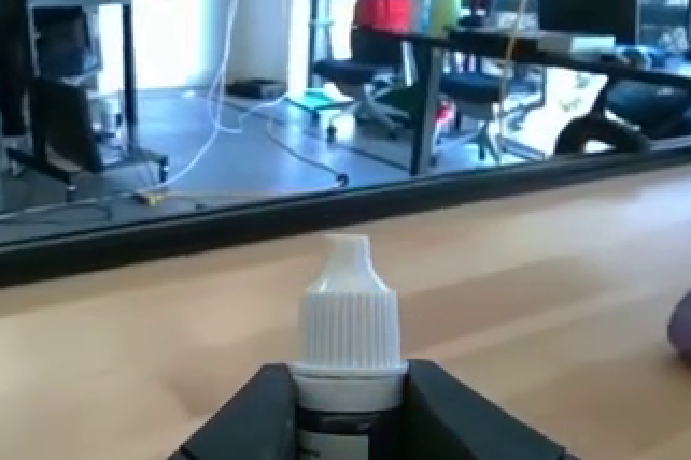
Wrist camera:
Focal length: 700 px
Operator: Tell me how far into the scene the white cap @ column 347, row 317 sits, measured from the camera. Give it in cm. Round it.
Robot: 10 cm.
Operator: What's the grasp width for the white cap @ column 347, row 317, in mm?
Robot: 14 mm.
